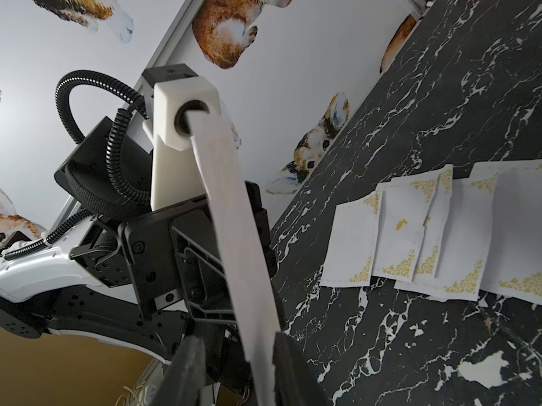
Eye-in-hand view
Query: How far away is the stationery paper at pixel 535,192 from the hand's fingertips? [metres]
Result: 0.36 m
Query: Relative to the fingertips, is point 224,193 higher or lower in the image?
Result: higher
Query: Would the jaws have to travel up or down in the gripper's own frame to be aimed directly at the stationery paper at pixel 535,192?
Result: down
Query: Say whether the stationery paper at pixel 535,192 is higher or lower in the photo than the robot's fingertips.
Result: higher
